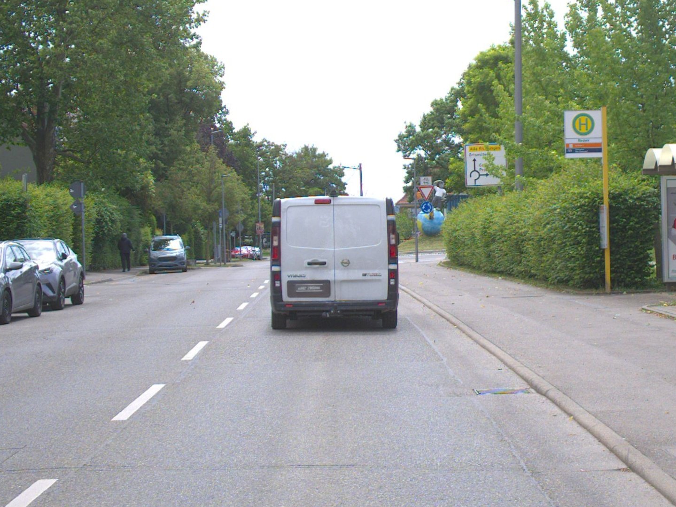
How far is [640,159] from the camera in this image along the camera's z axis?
1389 inches

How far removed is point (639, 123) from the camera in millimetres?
35841

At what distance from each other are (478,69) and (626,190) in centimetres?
3405

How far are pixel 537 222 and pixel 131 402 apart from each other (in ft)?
85.9

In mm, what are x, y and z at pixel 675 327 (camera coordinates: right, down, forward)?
(4545, 985, 21593)

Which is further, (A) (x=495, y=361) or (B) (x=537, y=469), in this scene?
(A) (x=495, y=361)

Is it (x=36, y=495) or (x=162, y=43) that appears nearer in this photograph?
(x=36, y=495)

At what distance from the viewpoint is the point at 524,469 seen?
1021 cm

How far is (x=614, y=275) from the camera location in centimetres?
3137

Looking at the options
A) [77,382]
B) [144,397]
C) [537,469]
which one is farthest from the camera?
[77,382]

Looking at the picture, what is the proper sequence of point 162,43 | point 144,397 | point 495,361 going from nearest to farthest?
point 144,397, point 495,361, point 162,43

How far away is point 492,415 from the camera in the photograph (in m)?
13.1

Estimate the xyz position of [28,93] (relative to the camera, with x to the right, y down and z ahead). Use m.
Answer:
(-14.84, -7.59, 77.46)

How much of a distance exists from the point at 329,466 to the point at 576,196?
23.8 metres

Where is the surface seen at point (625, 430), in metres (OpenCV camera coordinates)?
(2.07, 1.27, 11.58)

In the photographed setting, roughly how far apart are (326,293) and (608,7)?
24.2 m

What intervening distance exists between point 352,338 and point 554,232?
13.5m

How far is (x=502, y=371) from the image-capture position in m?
16.8

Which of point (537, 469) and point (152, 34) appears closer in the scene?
point (537, 469)

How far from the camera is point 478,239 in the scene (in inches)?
2158

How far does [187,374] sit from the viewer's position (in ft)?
55.2

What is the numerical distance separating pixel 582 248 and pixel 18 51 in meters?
53.1

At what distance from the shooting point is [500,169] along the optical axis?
2236 inches
